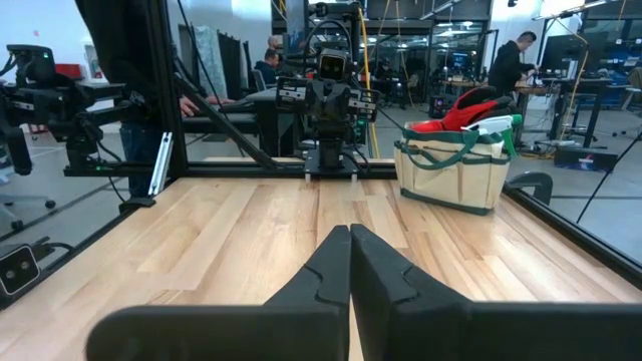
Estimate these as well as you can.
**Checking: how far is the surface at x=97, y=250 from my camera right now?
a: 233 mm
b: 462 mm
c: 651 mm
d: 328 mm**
b

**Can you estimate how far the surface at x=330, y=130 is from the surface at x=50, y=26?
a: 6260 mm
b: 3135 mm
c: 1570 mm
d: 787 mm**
a

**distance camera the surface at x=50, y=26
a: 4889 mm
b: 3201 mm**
a

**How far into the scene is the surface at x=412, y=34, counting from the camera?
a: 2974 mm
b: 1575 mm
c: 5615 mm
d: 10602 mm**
c

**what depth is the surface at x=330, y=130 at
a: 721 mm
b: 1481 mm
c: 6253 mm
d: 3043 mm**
a

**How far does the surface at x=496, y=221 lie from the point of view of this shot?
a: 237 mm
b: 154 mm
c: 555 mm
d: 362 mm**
c

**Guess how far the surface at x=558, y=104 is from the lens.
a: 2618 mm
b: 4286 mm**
b

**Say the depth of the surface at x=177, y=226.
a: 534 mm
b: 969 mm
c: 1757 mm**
a

